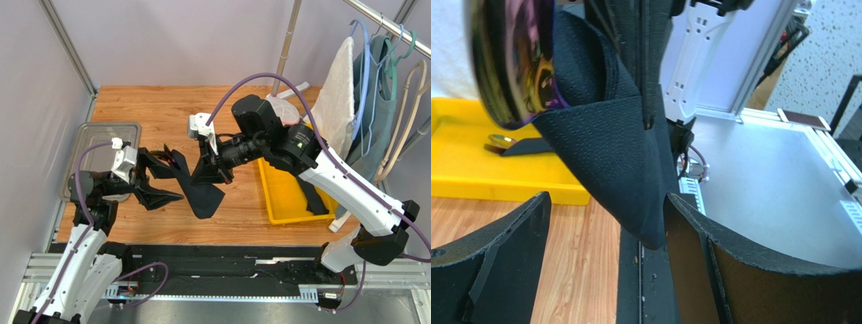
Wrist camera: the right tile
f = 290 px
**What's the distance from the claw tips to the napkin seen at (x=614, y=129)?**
The gap is 0.050 m.

